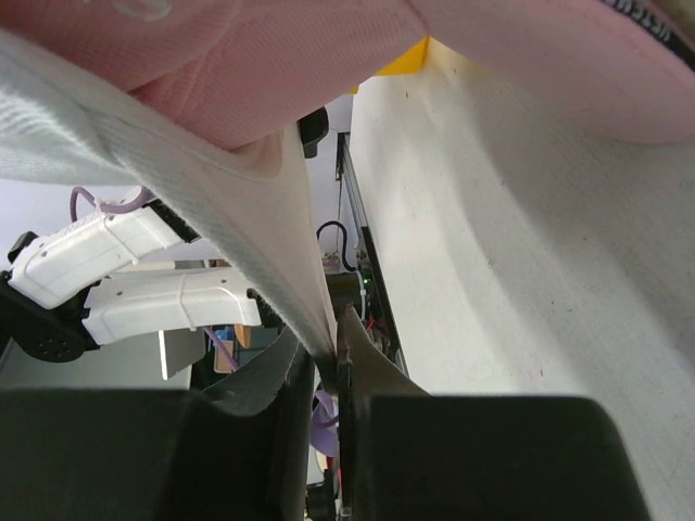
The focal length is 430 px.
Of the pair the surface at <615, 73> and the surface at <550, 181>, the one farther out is the surface at <550, 181>.
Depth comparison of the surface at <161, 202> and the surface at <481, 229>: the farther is the surface at <161, 202>.
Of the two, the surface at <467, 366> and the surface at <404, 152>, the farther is the surface at <404, 152>.
